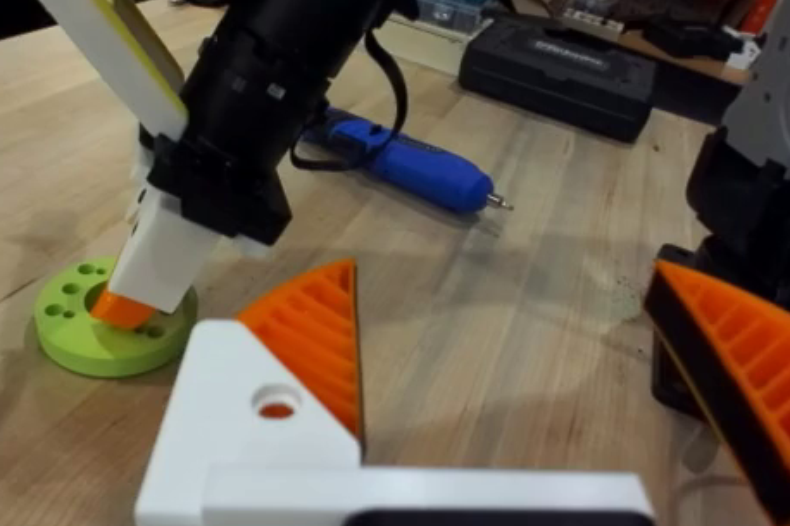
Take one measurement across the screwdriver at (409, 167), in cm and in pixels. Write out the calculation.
Physical size ≈ 4.7 cm
Edges: (400, 188), (421, 141)
Size in pixels = √((421 − 400)² + (188 − 141)²) = 51 px
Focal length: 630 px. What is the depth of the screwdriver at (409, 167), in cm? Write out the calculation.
Depth = focal length × physical size / size in pixels = 630 × 4.7 / 51 = 58.1 cm
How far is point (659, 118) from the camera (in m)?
0.842
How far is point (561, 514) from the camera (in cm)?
8.3
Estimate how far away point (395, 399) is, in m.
0.370
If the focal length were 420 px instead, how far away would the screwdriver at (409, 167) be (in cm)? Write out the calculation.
Depth = focal length × physical size / size in pixels = 420 × 4.7 / 51 = 38.7 cm
